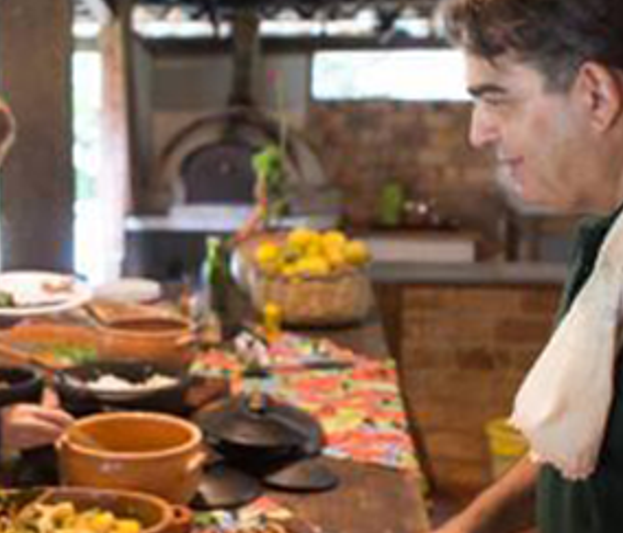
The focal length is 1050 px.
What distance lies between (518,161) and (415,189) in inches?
348

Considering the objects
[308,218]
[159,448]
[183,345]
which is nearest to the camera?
[159,448]

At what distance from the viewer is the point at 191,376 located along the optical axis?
236 cm

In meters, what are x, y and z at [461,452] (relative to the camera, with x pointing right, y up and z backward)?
(0.67, -0.85, -4.90)

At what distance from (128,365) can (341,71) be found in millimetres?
8537

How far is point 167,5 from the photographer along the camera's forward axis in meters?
9.74

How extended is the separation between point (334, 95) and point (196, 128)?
140 cm

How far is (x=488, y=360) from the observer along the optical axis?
4832 millimetres

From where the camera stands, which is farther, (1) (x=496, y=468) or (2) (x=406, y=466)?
(1) (x=496, y=468)

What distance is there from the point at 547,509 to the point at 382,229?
832cm

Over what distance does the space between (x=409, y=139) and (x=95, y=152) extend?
304 centimetres

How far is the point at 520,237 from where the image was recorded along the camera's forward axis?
997 cm

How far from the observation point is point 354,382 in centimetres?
263

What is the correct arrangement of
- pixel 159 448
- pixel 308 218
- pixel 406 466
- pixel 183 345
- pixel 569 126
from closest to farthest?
pixel 569 126
pixel 159 448
pixel 406 466
pixel 183 345
pixel 308 218

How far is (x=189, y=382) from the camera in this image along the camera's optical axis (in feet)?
6.95

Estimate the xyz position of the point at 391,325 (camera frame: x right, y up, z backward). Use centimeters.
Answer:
(35, -26, -476)

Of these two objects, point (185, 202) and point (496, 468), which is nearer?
point (496, 468)

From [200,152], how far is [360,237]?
186 centimetres

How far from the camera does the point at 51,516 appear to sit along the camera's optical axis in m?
1.38

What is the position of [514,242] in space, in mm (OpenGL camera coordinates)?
(1878, 227, -10112)

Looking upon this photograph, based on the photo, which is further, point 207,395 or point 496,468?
point 496,468

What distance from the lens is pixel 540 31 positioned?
1.35m

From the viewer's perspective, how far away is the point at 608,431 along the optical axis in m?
1.33
